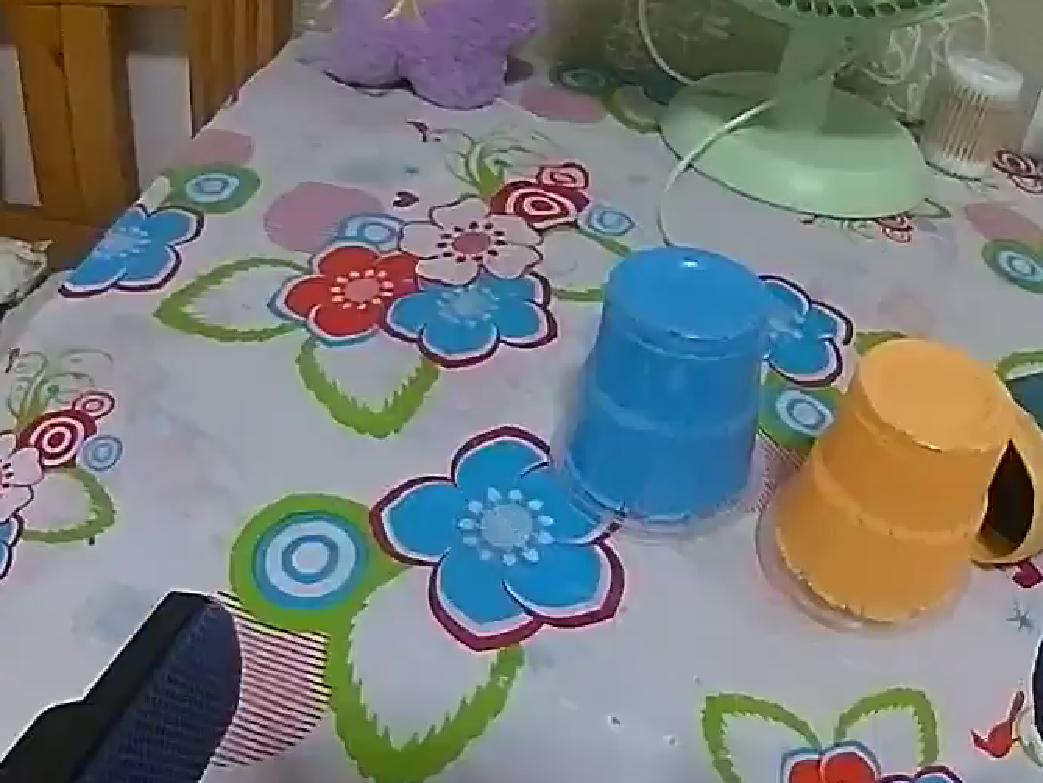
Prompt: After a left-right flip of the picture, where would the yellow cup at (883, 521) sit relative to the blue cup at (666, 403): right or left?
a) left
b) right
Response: a

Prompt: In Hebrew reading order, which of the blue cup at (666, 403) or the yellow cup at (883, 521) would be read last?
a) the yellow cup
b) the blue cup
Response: b

